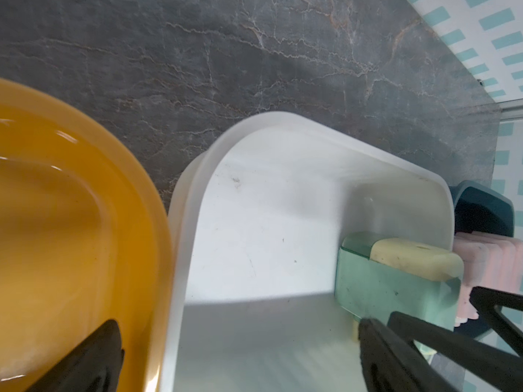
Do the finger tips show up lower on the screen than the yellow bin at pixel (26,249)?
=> Yes.
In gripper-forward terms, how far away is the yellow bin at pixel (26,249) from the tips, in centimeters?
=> 2.9 cm.
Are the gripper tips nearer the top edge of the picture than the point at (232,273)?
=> No.
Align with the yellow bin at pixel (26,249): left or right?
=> Left.
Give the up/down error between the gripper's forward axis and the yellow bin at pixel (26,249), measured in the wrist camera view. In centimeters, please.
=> Up: 1.6 cm.
